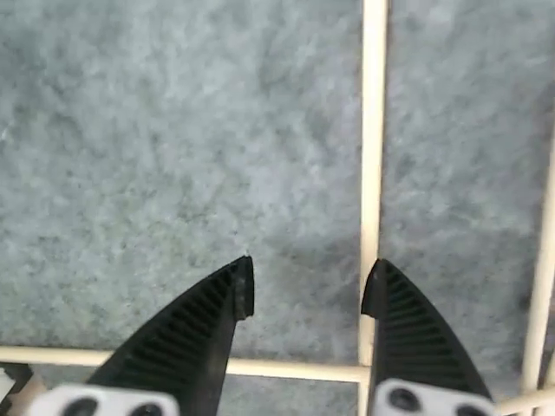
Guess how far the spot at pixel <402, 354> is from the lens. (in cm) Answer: Somewhere near 8.9cm.
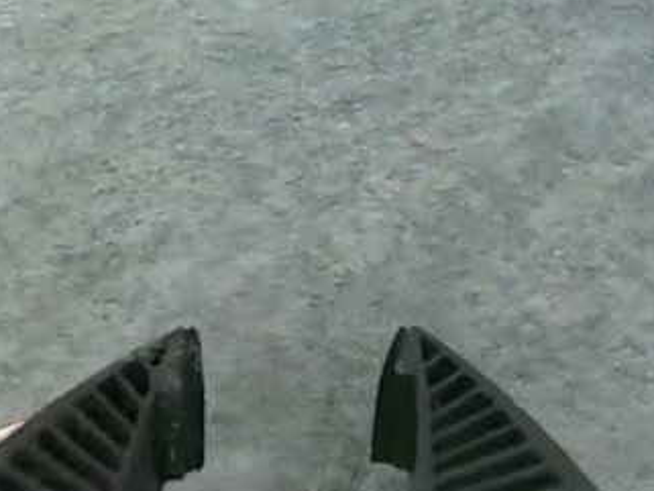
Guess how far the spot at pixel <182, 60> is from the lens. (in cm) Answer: Somewhere near 29.9cm.
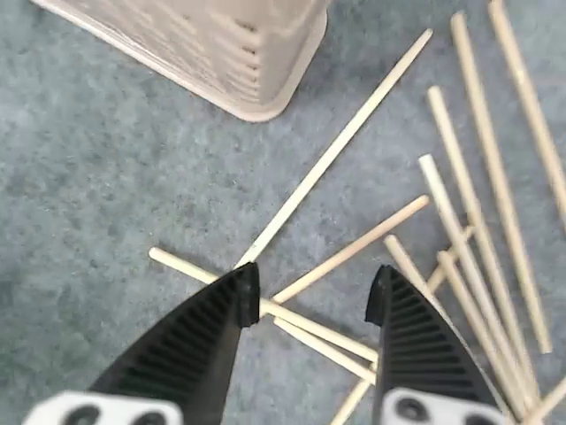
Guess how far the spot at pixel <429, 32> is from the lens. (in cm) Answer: Somewhere near 20.4cm.
